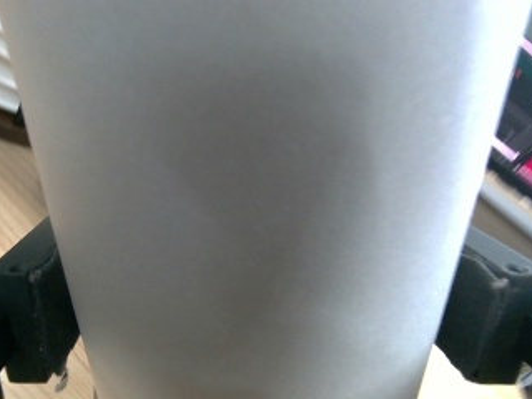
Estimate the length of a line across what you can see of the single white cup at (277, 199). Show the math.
Actual span ≈ 6.4 cm
Edges: (47, 199), (474, 199)
Span in the image = 474 − 47 = 427 px
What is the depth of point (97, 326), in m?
0.064
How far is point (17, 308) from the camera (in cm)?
6.4
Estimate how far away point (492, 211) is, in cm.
136.8
